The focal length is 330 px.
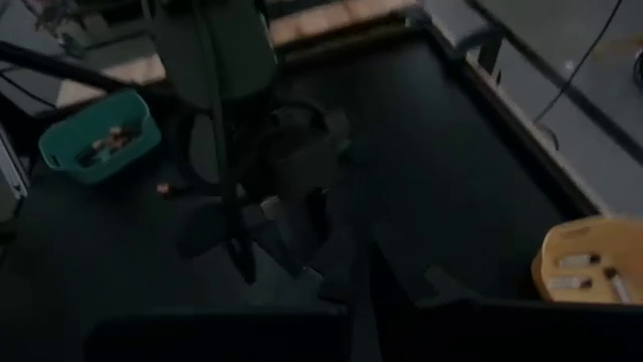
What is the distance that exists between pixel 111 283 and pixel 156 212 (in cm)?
10.4

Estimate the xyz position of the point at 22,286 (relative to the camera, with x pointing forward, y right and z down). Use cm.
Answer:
(42.4, -39.6, 13.6)

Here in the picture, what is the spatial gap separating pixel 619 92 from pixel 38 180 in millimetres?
2149

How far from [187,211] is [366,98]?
32.6cm

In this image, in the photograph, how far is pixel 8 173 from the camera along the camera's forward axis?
0.52 meters

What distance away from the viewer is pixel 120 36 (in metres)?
2.51

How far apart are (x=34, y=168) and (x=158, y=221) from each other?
284 mm

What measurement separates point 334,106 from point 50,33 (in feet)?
9.94

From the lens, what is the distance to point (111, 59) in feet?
7.71

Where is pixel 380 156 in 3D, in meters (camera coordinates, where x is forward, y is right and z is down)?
(0.466, 0.080, -0.037)

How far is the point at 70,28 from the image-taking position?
2498 mm

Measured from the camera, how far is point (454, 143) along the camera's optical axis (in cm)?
46.1

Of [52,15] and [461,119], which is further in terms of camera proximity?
[52,15]

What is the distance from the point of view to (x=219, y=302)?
379mm

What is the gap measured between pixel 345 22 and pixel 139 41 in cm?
245.6

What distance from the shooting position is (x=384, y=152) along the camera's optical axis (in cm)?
46.8

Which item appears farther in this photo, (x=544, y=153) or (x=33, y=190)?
(x=33, y=190)

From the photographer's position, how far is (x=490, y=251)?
1.216 feet

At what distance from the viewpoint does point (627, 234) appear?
12.47 inches

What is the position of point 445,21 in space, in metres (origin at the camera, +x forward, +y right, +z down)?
(1.980, 0.740, -0.981)

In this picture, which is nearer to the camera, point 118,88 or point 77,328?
point 77,328

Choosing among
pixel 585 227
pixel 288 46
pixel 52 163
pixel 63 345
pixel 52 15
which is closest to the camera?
pixel 585 227

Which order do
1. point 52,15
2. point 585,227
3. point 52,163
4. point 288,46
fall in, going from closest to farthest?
point 585,227 → point 52,163 → point 288,46 → point 52,15
